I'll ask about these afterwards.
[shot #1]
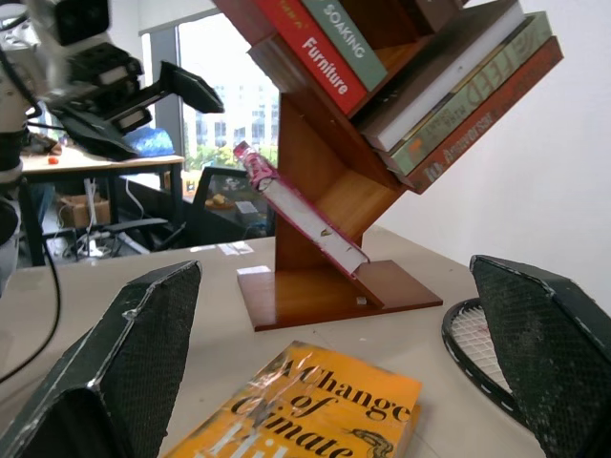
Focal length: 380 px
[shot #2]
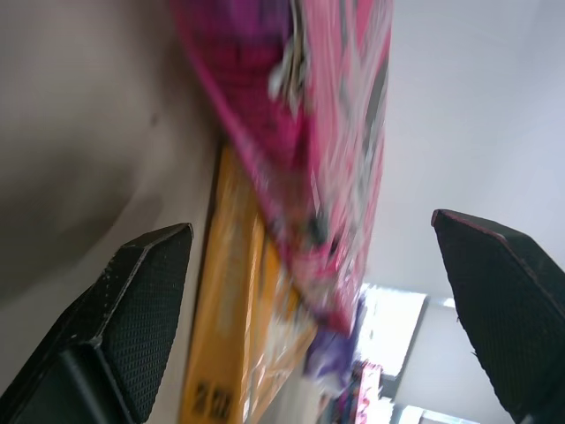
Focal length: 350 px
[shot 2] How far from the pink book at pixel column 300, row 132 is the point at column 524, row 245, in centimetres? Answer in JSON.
{"result_cm": 5.3}
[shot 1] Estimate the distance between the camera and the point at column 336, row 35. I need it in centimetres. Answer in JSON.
{"result_cm": 40.6}
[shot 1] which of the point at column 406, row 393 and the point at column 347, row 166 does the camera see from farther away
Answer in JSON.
{"result": "point at column 347, row 166"}
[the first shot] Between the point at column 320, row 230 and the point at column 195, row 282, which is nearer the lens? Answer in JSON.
{"result": "point at column 195, row 282"}
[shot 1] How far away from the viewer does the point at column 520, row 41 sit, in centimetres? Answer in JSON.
{"result_cm": 43.2}
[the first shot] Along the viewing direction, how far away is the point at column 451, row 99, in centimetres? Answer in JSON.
{"result_cm": 43.6}
